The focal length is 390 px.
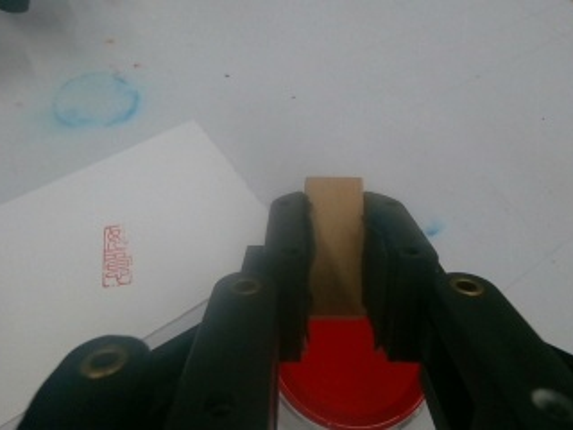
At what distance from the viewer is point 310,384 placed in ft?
0.512

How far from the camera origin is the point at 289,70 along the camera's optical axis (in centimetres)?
25.9

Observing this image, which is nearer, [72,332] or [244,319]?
[244,319]

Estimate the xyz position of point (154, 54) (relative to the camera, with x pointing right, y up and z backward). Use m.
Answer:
(-0.086, 0.105, -0.257)

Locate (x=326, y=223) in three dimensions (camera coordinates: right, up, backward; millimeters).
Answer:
(10, -2, -98)

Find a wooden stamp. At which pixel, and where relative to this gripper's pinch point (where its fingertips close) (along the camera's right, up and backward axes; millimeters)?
(335,242), offset (-1, -1, 15)

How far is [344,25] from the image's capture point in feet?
0.942

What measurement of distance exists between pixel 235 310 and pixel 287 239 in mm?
22

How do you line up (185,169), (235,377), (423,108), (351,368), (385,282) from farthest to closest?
(423,108) → (185,169) → (351,368) → (385,282) → (235,377)

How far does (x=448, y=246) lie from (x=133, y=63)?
22.2 cm

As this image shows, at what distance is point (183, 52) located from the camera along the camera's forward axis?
0.260 metres

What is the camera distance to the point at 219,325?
0.063 meters

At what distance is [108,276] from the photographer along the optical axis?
0.184 metres

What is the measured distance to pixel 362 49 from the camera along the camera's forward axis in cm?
27.6

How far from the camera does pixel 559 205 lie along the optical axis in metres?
0.225

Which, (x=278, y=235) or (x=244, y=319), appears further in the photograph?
(x=278, y=235)

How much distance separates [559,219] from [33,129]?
0.305 m

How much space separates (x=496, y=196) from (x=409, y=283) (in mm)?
181
